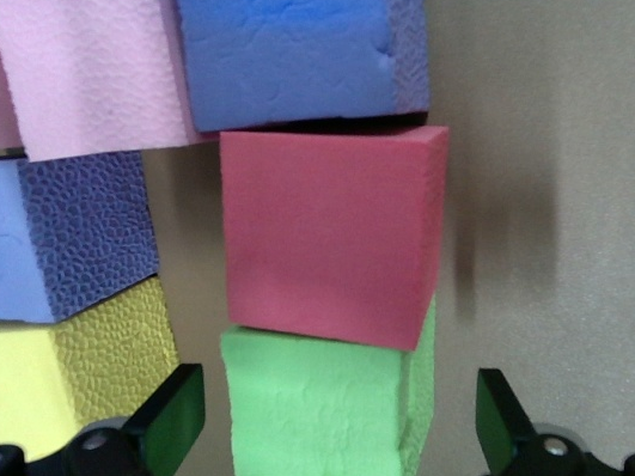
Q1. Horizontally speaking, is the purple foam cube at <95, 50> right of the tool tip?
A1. No.

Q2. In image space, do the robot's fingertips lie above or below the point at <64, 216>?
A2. In the picture, the robot's fingertips are below the point at <64, 216>.

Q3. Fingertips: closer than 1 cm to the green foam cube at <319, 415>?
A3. No.

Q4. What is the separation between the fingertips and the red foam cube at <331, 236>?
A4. 68 mm, roughly.

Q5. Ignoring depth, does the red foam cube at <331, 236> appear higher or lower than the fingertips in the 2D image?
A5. The red foam cube at <331, 236> is higher in the 2D image.

